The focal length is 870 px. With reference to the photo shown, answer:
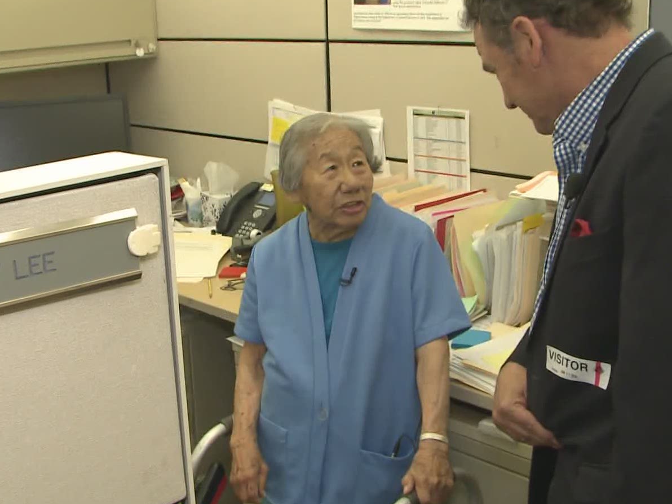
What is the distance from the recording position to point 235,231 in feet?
8.83

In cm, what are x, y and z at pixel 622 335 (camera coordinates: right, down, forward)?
(35, 10, 109)

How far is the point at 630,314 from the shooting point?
1.07m

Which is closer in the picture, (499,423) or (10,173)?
(10,173)

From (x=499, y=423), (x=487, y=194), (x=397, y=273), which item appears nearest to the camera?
(x=499, y=423)

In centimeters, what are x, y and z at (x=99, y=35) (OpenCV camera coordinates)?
(-80, -73, 292)

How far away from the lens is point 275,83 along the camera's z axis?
2719 millimetres

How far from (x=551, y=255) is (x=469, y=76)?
1015 mm

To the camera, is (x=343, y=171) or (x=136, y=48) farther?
(x=136, y=48)

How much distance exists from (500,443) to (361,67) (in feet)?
3.92

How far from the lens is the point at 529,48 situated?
1.23 metres

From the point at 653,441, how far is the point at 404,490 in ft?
2.06

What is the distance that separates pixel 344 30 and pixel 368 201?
87 cm

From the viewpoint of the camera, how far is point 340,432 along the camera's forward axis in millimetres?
1688

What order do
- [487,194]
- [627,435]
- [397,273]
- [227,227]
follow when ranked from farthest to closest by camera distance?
[227,227] > [487,194] > [397,273] > [627,435]

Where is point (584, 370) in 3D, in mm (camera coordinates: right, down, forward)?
(333, 159, 1193)

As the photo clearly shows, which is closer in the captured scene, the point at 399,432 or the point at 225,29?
the point at 399,432

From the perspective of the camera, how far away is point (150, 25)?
306 cm

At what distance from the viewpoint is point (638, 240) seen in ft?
3.46

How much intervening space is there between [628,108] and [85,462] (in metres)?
0.86

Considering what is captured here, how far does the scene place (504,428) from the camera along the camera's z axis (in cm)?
137

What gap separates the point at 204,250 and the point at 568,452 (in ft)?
4.96

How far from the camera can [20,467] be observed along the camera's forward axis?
467 millimetres
